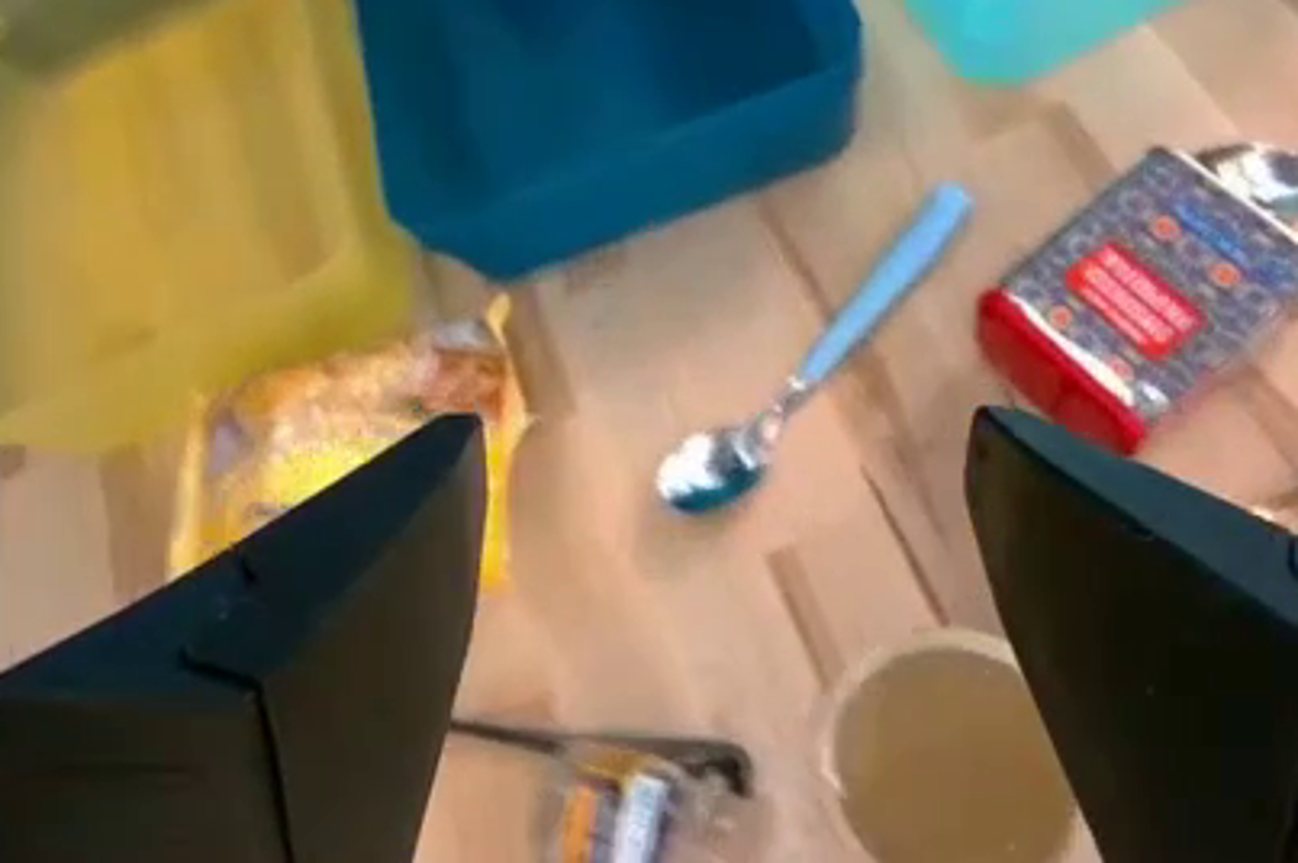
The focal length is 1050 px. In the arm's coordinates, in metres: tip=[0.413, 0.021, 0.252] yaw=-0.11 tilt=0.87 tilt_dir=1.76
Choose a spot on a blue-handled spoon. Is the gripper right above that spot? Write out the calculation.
Blue-handled spoon: pixel (816, 375)
Going straight down, the gripper lands at: (917, 652)
Error right in the image ≈ -0.036 m
Error up in the image ≈ 0.111 m
Image right, in the arm's axes = (cos(yaw), sin(yaw)) = (cos(-0.11), sin(-0.11)) = (0.994, -0.110)
Image up, in the arm's axes = (-sin(yaw), cos(yaw)) = (0.110, 0.994)
Move = error right × image right + error up × image up = -0.036 × (0.994, -0.110) + 0.111 × (0.110, 0.994) = (-0.024, 0.114) m
New position = tip + move = (0.413, 0.021) + (-0.024, 0.114) = (0.389, 0.135) m
Length of the move = √((-0.024)² + 0.114²) = 0.116 m
Lined up (within 0.02 m)? 0.116 ≥ 0.02, so no
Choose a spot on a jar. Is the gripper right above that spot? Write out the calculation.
Jar: pixel (932, 748)
Going straight down, the gripper lands at: (917, 652)
Error right in the image ≈ 0.001 m
Error up in the image ≈ -0.020 m
Image right, in the arm's axes = (cos(yaw), sin(yaw)) = (cos(-0.11), sin(-0.11)) = (0.994, -0.110)
Image up, in the arm's axes = (-sin(yaw), cos(yaw)) = (0.110, 0.994)
Move = error right × image right + error up × image up = 0.001 × (0.994, -0.110) + (-0.020) × (0.110, 0.994) = (-0.001, -0.020) m
New position = tip + move = (0.413, 0.021) + (-0.001, -0.020) = (0.412, 0.001) m
Length of the move = √((-0.001)² + (-0.020)²) = 0.02002 m
Lined up (within 0.02 m)? 0.02002 ≥ 0.02, so no
